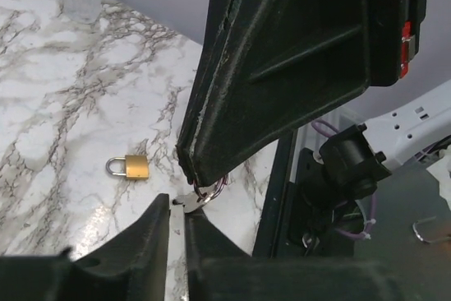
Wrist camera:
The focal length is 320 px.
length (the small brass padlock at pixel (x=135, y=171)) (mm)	57
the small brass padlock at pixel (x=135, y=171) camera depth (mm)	444
